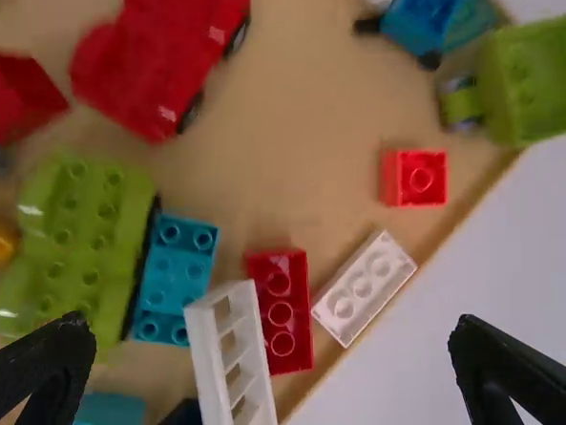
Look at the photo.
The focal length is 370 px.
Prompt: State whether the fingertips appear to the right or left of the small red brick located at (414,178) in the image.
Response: left

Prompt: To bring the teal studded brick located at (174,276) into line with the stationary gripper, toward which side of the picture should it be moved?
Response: right

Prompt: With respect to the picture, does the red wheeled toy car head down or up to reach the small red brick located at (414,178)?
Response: down

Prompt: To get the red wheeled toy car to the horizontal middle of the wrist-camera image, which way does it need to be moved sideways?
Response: right

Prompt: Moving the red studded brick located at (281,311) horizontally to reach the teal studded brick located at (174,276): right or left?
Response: left

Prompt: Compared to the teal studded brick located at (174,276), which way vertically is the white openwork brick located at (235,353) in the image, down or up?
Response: down

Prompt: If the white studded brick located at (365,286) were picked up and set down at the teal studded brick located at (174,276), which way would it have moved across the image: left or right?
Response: left

